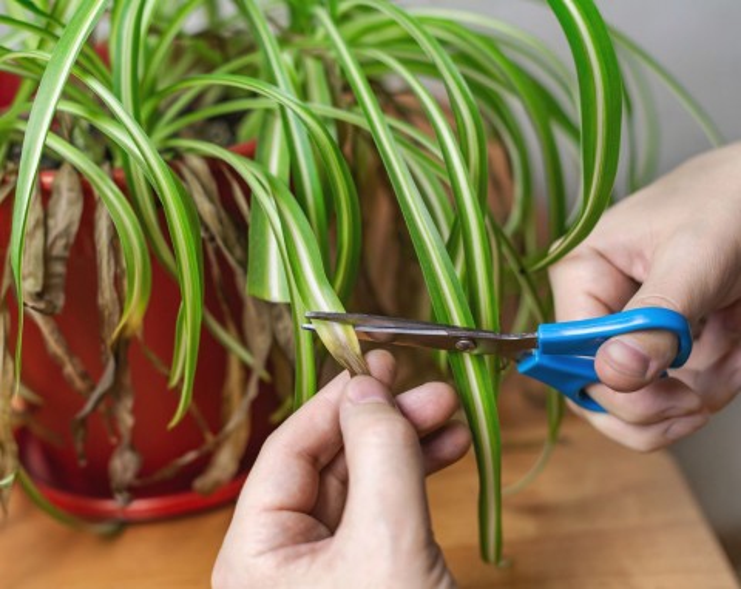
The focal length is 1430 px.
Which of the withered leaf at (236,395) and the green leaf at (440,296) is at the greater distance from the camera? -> The withered leaf
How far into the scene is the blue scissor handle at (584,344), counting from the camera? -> About 59.2 cm
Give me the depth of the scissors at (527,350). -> About 60.4 cm
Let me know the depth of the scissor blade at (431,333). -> About 57.6 cm
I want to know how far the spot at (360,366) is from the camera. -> About 58.0 cm
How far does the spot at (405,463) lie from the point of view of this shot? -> About 53.7 cm
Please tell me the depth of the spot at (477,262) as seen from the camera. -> About 60.0 cm
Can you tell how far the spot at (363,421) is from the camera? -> About 55.1 cm
